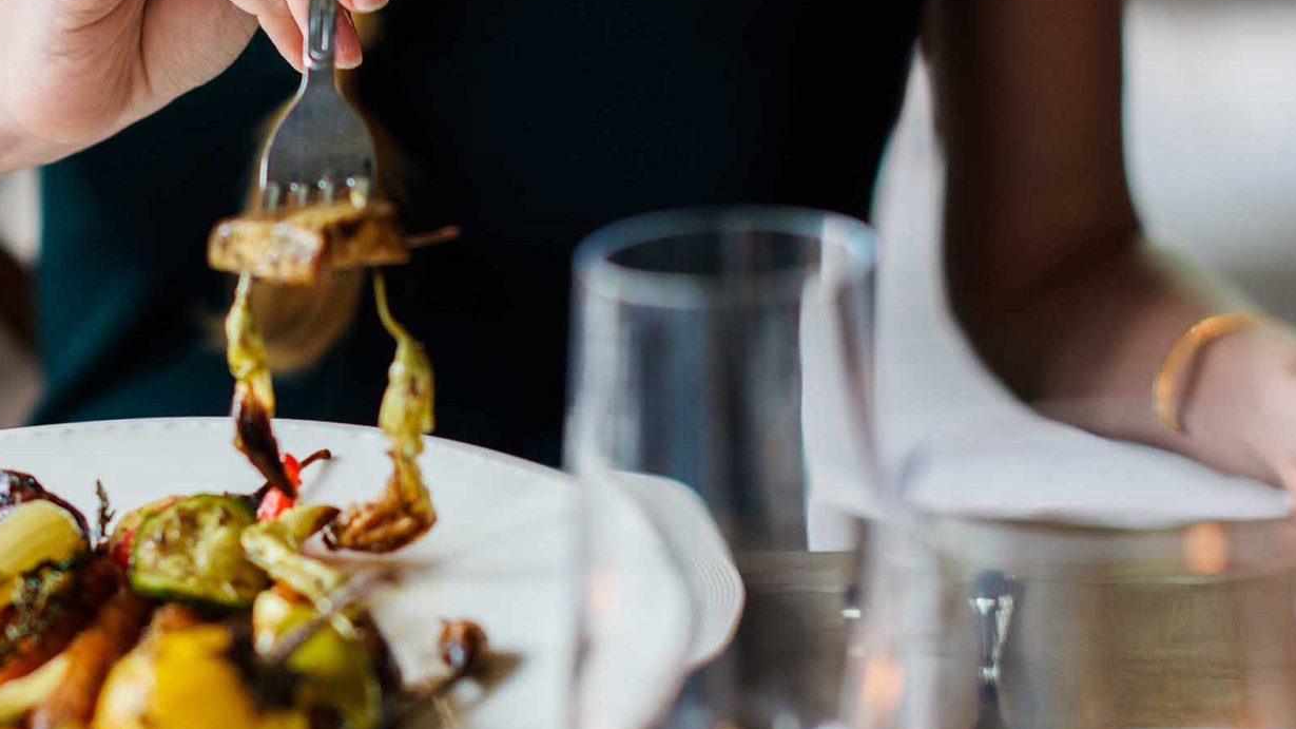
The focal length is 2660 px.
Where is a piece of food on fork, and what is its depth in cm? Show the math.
Pixel: (308, 240)
Opposite edges: (209, 250), (403, 233)
Size in pixels = √((403 − 209)² + (250 − 233)²) = 195 px
Physical size ≈ 4.4 cm
Depth = focal length × physical size ÷ size in pixels = 2660 × 4.4 ÷ 195 = 60.0 cm
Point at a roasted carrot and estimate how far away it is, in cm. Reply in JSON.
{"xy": [91, 662], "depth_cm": 58.0}
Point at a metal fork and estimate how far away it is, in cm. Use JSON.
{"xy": [991, 723], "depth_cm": 56.4}
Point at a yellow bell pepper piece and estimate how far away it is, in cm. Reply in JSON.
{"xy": [192, 721], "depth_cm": 53.9}
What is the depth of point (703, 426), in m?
0.460
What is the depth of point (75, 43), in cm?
71.1
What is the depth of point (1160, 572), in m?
0.480
